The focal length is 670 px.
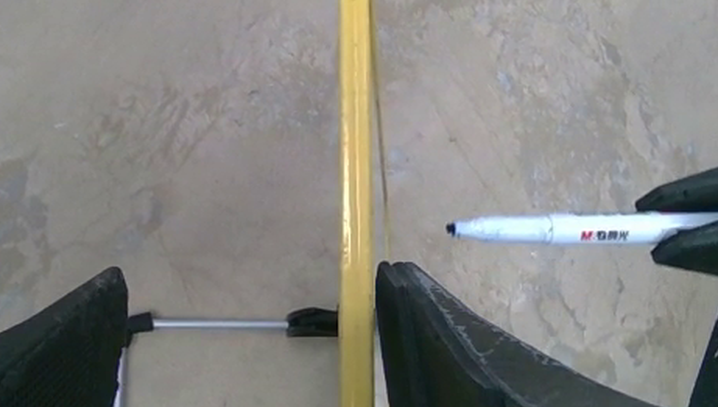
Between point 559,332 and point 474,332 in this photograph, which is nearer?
point 474,332

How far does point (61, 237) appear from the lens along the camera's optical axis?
375 mm

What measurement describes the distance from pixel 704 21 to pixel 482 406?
56.6 cm

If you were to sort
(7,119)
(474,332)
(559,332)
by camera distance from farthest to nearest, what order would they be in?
1. (559,332)
2. (7,119)
3. (474,332)

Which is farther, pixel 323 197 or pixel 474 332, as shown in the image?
pixel 323 197

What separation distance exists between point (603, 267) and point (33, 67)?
0.394m

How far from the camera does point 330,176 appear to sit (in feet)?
1.416

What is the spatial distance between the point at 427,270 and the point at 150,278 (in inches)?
6.74

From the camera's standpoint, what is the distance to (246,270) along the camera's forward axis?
40.0 cm

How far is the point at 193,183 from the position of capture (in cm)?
40.5

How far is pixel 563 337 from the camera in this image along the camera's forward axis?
17.55 inches

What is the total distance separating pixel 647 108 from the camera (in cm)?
51.5

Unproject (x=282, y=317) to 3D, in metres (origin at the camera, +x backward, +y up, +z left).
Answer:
(-0.399, -0.067, 0.046)

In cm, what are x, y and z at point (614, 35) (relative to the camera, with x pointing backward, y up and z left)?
(-52.5, 13.0, -19.5)

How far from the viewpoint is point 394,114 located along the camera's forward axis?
0.455m

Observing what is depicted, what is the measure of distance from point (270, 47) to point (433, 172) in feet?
0.453

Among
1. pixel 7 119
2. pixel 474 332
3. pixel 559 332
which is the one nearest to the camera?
pixel 474 332

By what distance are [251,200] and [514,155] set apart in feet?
0.612

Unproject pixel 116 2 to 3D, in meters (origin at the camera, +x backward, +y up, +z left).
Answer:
(-0.422, 0.133, 0.161)

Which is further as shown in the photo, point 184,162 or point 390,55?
point 390,55

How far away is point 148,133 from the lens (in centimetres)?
40.6

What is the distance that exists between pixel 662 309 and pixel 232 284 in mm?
289

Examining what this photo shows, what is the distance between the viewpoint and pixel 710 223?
20.5cm
